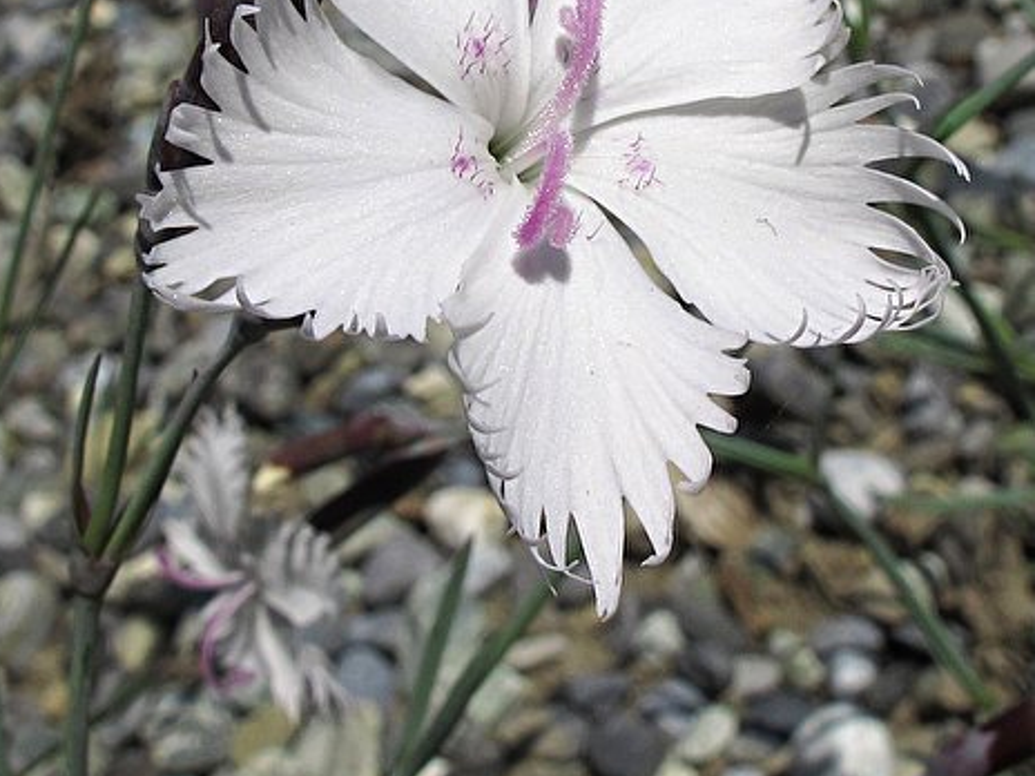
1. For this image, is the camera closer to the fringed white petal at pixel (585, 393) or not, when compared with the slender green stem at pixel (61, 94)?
Yes.
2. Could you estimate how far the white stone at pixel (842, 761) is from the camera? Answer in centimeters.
16.1 cm.
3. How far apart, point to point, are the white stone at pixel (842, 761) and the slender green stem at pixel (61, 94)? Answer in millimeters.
67 mm.
